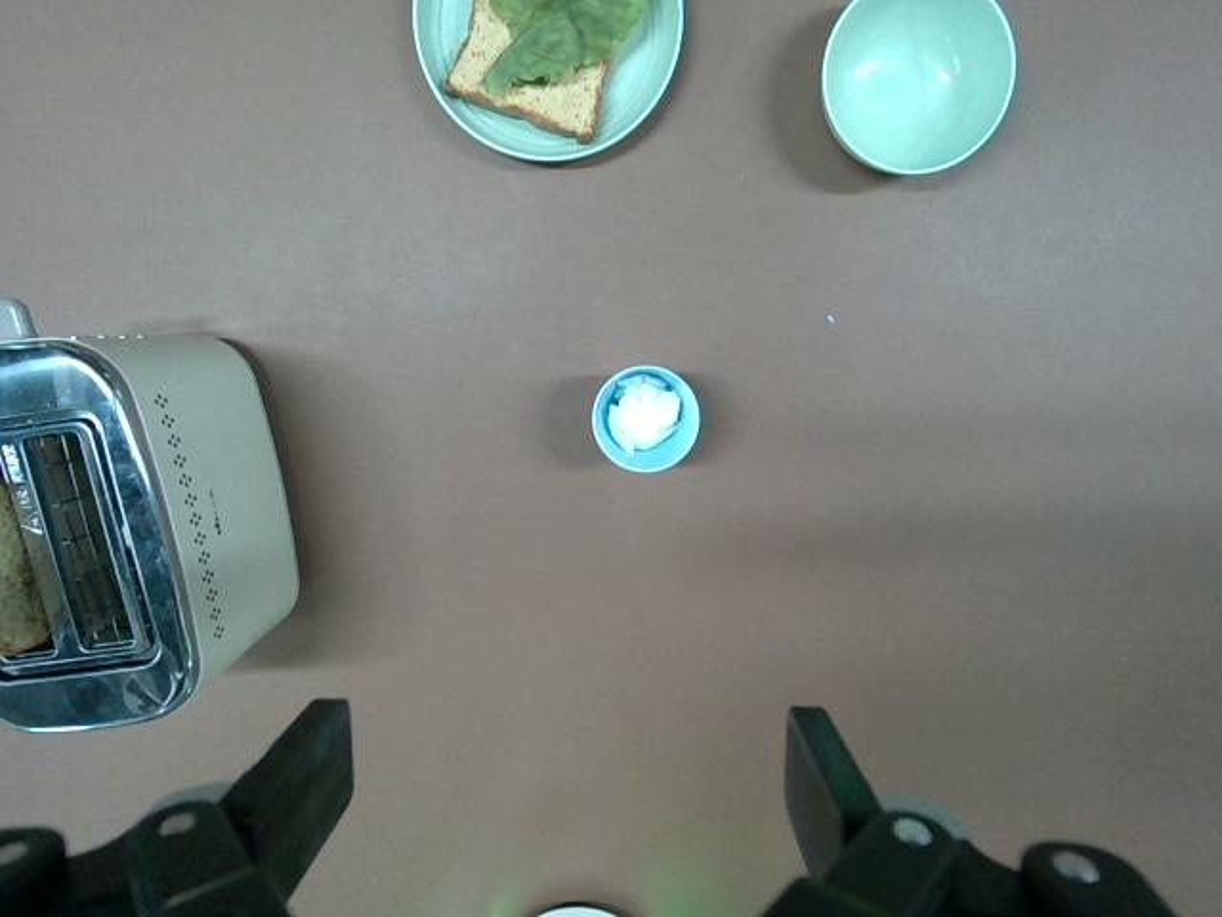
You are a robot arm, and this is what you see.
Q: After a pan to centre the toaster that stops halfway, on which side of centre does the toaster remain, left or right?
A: Left.
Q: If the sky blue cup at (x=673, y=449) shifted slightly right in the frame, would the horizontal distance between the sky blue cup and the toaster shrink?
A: No.
